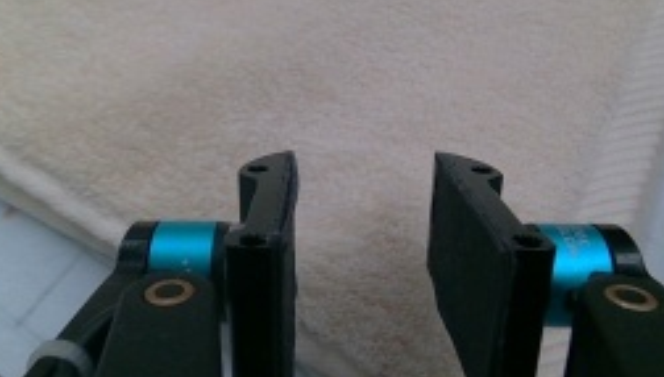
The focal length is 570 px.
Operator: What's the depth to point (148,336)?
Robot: 6 centimeters
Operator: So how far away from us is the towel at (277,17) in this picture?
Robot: 17 centimeters
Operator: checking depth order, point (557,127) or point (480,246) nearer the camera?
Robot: point (480,246)
